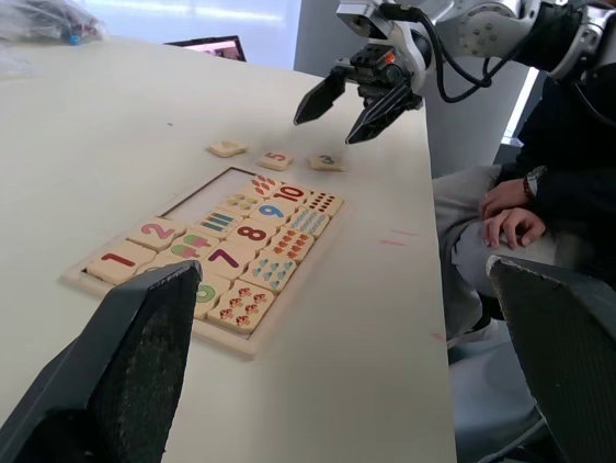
From the camera, how far is the surface at [487, 10] (cm)?
=> Depth: 40.1 cm.
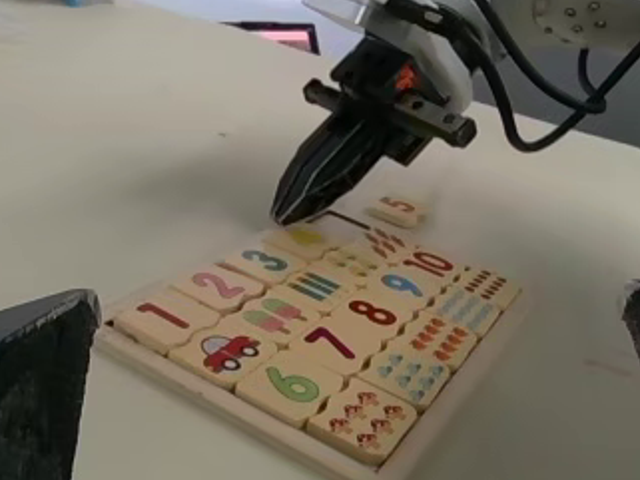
From the camera, how far is the surface at [395, 373] (cm)?
=> Depth: 29.8 cm.
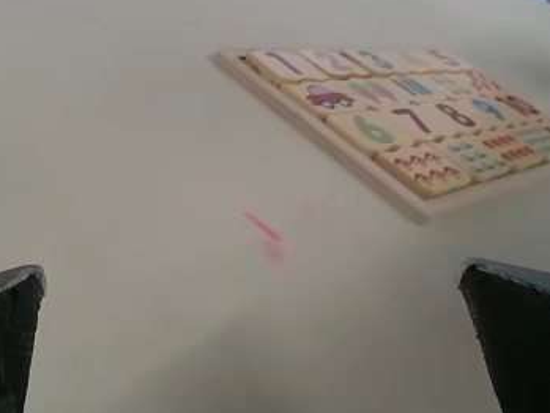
From the camera, how far is the surface at [191, 407] (cm)?
=> Depth: 12.8 cm.
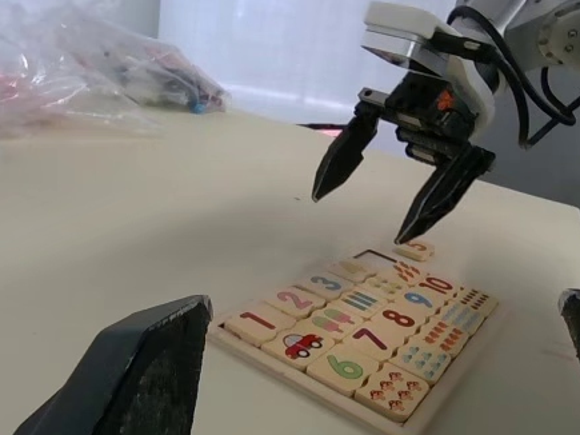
From the camera, how far is the surface at [408, 35] (cm)?
=> Depth: 29.3 cm.
